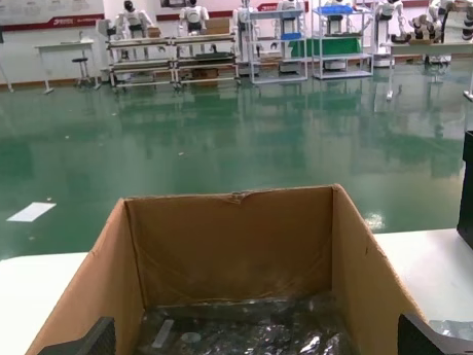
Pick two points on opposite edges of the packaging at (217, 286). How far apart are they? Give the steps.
True span ≈ 24.8 cm
Endpoints: (72, 279), (409, 297)
Span in pixels = sqrt((409 - 72)^2 + (297 - 279)^2) = 337 px
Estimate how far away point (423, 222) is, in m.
2.186
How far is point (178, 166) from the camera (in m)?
3.255
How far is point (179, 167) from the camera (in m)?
3.230
